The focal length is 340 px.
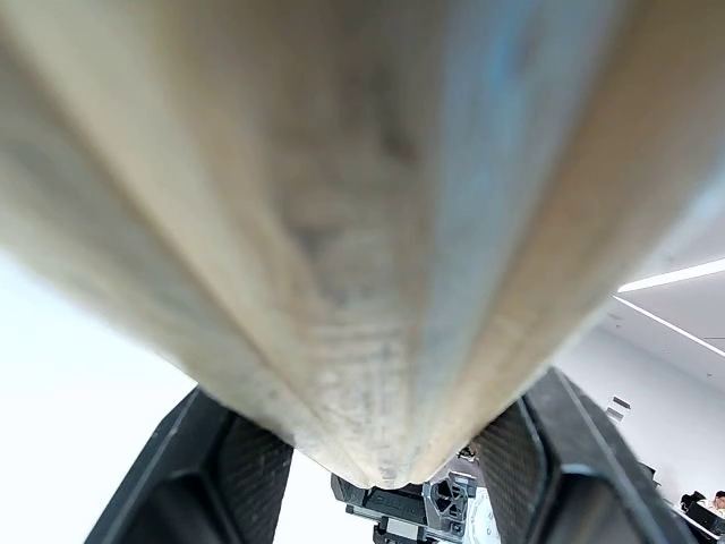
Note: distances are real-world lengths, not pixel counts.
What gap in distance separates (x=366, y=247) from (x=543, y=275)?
0.02m

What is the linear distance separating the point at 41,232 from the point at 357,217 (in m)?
0.03

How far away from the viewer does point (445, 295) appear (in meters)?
0.04

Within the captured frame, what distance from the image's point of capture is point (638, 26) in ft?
0.10

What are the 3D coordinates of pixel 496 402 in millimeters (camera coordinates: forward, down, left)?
(65, 21, -23)

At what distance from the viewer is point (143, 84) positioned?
0.103 ft

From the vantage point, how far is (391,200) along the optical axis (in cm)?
3.7

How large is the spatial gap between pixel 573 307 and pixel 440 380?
0.076 ft

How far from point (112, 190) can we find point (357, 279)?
0.03 meters

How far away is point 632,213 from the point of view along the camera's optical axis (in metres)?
0.04

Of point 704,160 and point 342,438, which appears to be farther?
point 342,438

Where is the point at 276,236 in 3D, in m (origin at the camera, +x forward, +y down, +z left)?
(0.040, -0.007, 0.011)

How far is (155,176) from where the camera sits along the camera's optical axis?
0.04 m

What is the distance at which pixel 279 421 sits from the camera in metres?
0.07

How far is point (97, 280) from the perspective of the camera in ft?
0.14

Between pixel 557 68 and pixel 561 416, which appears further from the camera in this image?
pixel 561 416

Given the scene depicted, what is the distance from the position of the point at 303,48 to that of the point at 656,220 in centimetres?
4.3

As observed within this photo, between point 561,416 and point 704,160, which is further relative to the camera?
point 561,416

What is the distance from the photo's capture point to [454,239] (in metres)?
0.04

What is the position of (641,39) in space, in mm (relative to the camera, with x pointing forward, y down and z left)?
(30, -23, -24)

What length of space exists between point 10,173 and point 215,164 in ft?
0.07
